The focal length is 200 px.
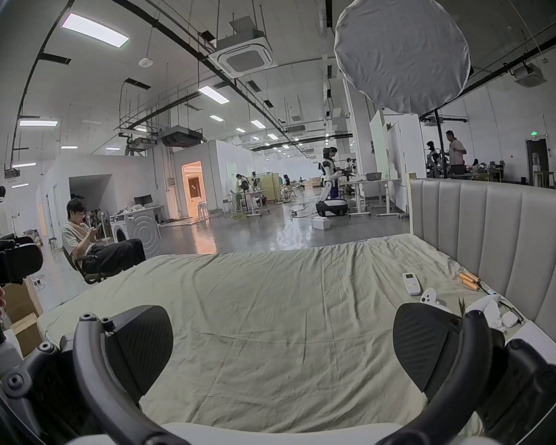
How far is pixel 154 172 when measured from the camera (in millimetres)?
7121

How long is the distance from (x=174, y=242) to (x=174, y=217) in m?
3.713

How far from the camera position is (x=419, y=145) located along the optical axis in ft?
7.091

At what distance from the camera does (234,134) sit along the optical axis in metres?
7.697

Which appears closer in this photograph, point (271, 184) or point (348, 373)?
point (348, 373)

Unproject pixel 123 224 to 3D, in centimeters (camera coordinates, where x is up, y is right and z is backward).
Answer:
(-5.6, -221.1, -228.8)

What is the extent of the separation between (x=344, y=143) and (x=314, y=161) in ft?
4.451

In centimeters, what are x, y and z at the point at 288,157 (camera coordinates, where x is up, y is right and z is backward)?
(247.0, 41.4, -727.3)

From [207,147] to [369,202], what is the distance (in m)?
6.193

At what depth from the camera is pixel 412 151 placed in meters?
2.456

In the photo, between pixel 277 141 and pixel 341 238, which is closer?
pixel 341 238

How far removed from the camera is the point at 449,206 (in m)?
0.639

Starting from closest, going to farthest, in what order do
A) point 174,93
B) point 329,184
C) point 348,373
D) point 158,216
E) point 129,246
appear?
point 348,373, point 129,246, point 329,184, point 174,93, point 158,216

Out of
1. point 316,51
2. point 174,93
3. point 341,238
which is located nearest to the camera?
point 341,238

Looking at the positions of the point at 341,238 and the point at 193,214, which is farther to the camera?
the point at 193,214

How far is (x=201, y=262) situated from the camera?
1.209 metres

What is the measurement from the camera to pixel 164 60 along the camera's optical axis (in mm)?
3867

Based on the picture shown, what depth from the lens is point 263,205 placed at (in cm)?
741.9

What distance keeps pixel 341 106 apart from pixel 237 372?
26.256ft

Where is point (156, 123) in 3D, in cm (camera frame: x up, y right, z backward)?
(387.6, -490.2, -626.9)

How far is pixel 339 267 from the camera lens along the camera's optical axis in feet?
2.899

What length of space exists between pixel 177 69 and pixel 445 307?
743.9 centimetres

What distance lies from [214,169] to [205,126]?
2091 mm
